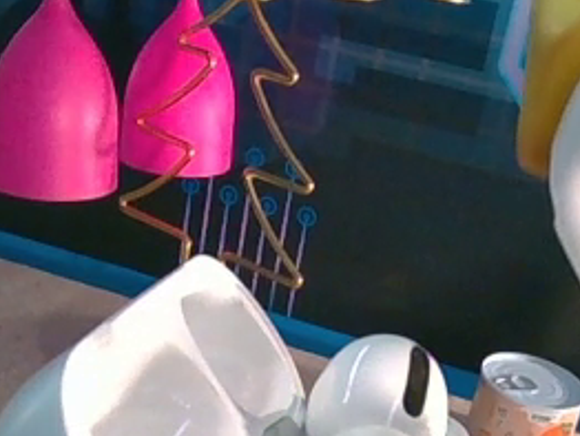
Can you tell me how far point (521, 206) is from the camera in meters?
0.685

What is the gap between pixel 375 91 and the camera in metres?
0.701

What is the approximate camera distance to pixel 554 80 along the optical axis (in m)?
0.086

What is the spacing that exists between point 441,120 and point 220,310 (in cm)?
62.1

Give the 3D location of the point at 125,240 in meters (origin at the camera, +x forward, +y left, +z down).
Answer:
(0.816, 0.152, 0.022)

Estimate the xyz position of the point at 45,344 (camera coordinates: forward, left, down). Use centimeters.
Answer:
(65.5, 18.3, 9.5)

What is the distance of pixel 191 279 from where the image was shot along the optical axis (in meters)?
0.086

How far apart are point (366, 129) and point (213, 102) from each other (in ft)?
0.514

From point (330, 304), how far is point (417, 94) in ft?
0.658

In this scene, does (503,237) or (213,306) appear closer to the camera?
(213,306)

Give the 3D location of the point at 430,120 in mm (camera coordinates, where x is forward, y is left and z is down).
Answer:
(692, -113, -77)

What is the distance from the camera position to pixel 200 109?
1.967 feet

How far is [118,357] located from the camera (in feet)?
0.212

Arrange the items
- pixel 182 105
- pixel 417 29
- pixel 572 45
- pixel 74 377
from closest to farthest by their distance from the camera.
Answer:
pixel 74 377, pixel 572 45, pixel 182 105, pixel 417 29

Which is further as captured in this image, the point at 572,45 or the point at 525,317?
the point at 525,317

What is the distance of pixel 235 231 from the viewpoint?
777mm

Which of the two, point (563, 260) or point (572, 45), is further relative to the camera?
point (563, 260)

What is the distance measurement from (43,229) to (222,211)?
0.623ft

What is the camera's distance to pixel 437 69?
0.680 metres

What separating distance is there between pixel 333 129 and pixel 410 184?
0.079 meters

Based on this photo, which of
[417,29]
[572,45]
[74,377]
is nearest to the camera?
[74,377]

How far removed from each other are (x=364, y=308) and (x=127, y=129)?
0.269m

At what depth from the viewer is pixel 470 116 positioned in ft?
2.233
